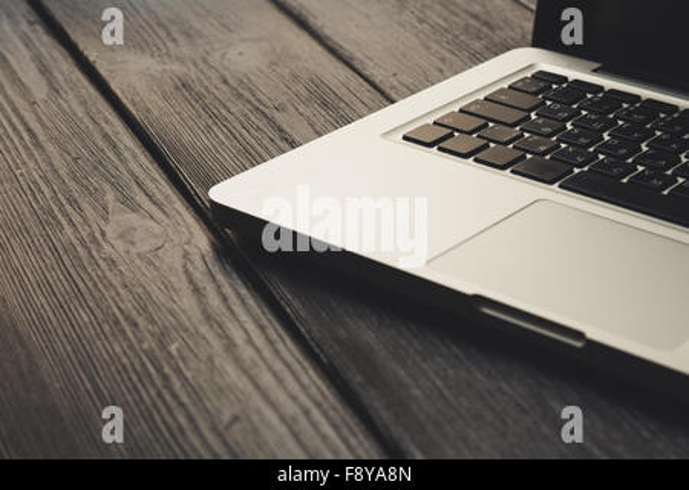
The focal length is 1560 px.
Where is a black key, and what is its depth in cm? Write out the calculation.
Pixel: (495, 112)
Edge pixels: (460, 109), (527, 118)
Apparent size = √((527 − 460)² + (118 − 109)²) = 68 px
Physical size ≈ 2.3 cm
Distance = focal length × physical size / apparent size = 1560 × 2.3 / 68 = 52.8 cm
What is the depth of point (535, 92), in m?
0.544
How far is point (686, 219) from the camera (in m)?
0.468
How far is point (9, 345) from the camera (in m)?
0.451
